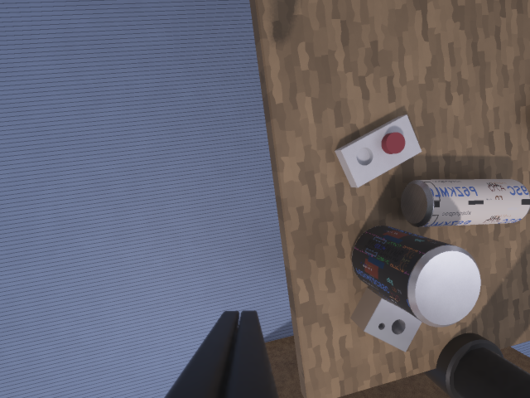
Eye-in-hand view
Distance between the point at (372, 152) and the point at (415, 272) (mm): 141 millimeters
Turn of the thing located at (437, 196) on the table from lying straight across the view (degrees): 0°
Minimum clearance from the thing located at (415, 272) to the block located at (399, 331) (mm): 4 millimeters
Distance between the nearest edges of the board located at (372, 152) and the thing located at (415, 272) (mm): 54 millimeters
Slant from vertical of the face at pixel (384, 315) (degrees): 90°
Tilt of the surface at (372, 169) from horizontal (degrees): 1°
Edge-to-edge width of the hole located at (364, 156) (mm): 20 millimeters
